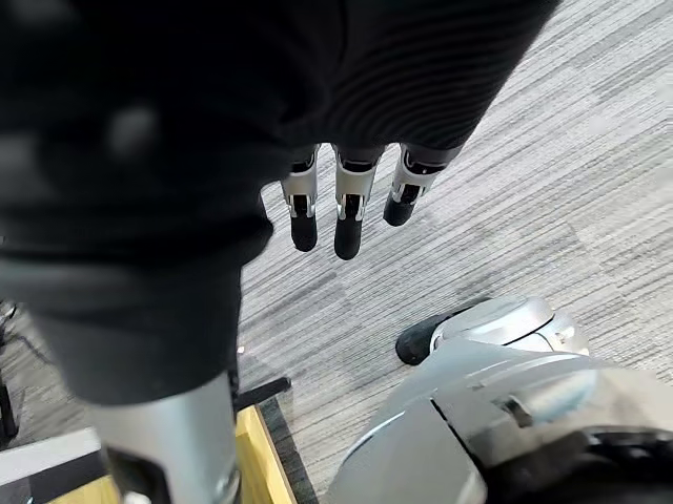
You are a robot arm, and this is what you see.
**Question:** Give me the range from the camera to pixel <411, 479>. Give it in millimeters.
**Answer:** 95 mm, roughly.

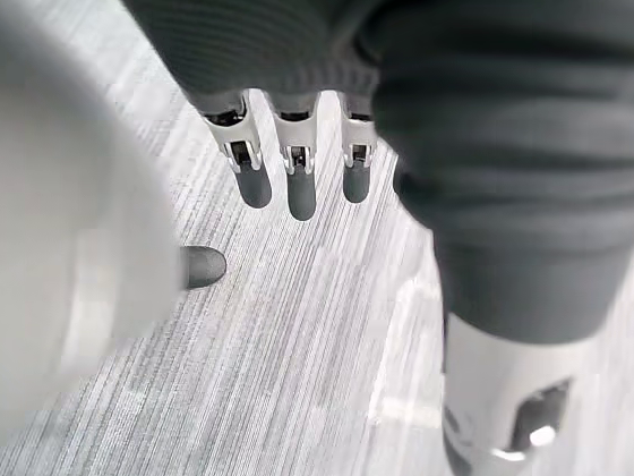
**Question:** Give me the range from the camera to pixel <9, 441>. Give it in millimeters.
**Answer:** 407 mm, roughly.

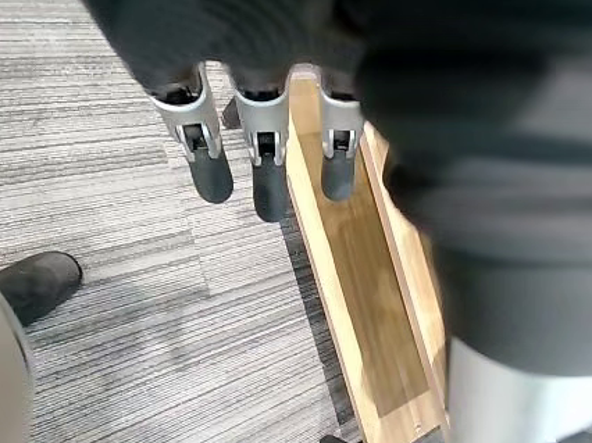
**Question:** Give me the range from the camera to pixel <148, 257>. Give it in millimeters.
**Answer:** 544 mm, roughly.

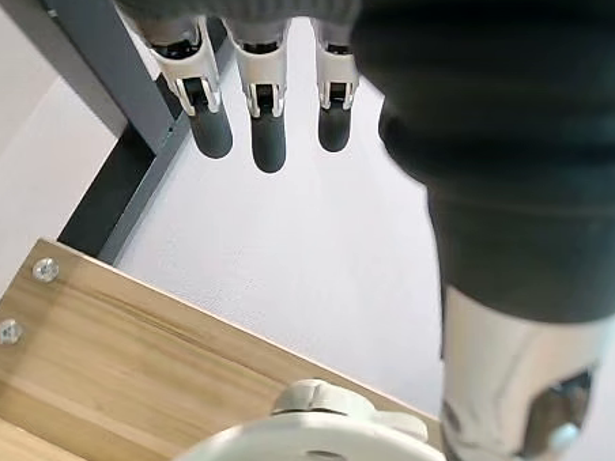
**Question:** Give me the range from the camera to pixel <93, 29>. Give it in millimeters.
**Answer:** 110 mm, roughly.

